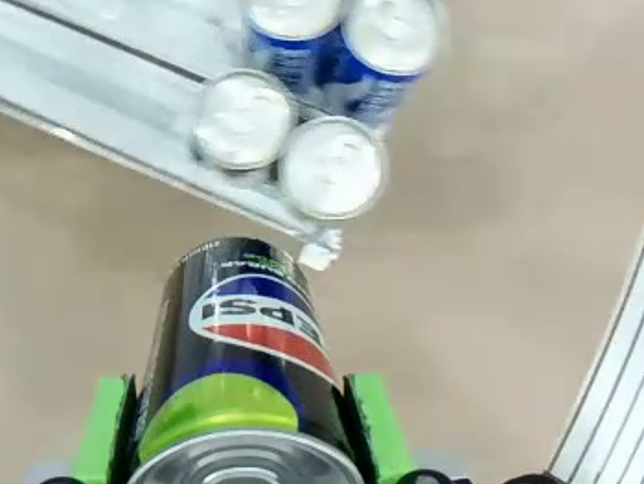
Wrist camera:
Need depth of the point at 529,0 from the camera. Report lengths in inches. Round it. 18 in from the camera.
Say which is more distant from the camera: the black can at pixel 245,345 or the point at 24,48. That would be the point at 24,48.
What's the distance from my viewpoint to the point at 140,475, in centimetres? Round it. That's 11 cm.
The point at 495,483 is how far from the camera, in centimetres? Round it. Roughly 47 cm from the viewpoint.
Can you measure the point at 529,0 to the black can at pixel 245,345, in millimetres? Close to 428 mm.
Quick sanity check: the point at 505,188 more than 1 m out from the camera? no
